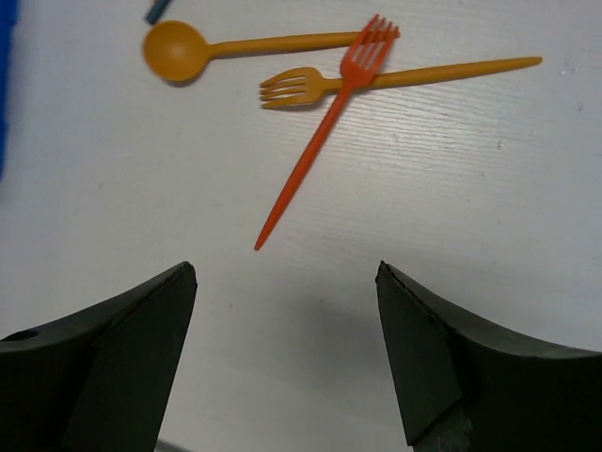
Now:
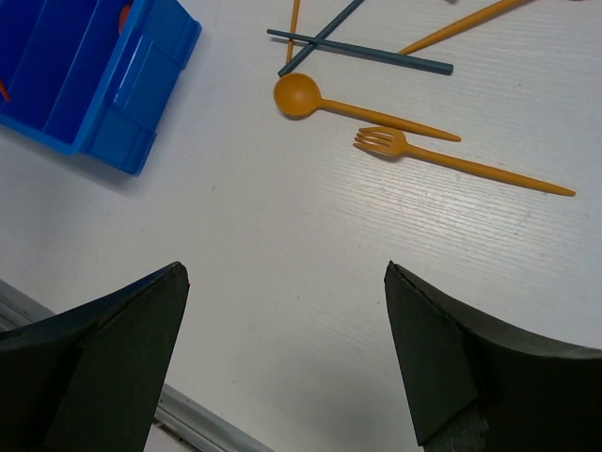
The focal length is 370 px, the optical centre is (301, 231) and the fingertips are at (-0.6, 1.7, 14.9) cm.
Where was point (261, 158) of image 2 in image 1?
[149, 141]
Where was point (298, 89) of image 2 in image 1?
[175, 44]
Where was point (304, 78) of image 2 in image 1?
[178, 26]
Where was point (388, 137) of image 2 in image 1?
[300, 80]
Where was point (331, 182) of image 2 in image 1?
[243, 157]
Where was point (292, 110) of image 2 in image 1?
[174, 75]
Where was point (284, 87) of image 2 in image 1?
[156, 45]
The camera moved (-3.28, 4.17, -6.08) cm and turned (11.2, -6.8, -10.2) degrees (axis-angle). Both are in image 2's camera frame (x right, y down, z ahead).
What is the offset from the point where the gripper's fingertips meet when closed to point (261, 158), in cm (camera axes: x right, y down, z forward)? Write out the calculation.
In image 1: (149, 141)
Lens distortion: small
With the camera's turn undone = (149, 141) rotated by (-11.2, 6.8, 10.2) degrees = (213, 197)
Parallax in x = 213 - 261 = -48 px
Pixels from centre = 213 - 301 = -88 px
Depth = (focal length * move right - pixels from centre * move ahead) / parallax = (370 * (-3.28) - (-88) * (-6.08)) / (-48) = (-1213.6 - 535.04) / (-48) = -1748.64 / (-48) = 36.4 cm
Right of the camera = (x - centre x) * depth / focal length = (261 - 301) * 36.4 / 370 = -3.9 cm
Down from the camera = (y - centre y) * depth / focal length = (158 - 231) * 36.4 / 370 = -7.2 cm
From the fingertips = (right, down, depth) - fingertips = (-3.9, -7.2, 36.4) - (-0.6, 1.7, 14.9) = (-3.3, -8.9, 21.5) cm
If I closed now, would that point be between the fingertips? no
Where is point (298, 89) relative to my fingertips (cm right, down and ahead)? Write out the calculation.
In image 1: (175, 44)
Lens distortion: small
With the camera's turn undone = (175, 44) rotated by (-11.2, 6.8, 10.2) degrees = (255, 118)
Parallax in x = 255 - 298 = -43 px
Pixels from centre = 255 - 301 = -46 px
Depth = (focal length * move right - pixels from centre * move ahead) / parallax = (370 * (-3.28) - (-46) * (-6.08)) / (-43) = (-1213.6 - 279.68) / (-43) = -1493.28 / (-43) = 34.7 cm
Right of the camera = (x - centre x) * depth / focal length = (298 - 301) * 34.7 / 370 = -0.3 cm
Down from the camera = (y - centre y) * depth / focal length = (89 - 231) * 34.7 / 370 = -13.3 cm
From the fingertips = (right, down, depth) - fingertips = (-0.3, -13.3, 34.7) - (-0.6, 1.7, 14.9) = (0.3, -15.0, 19.8) cm
If I closed now, would that point be between the fingertips? no
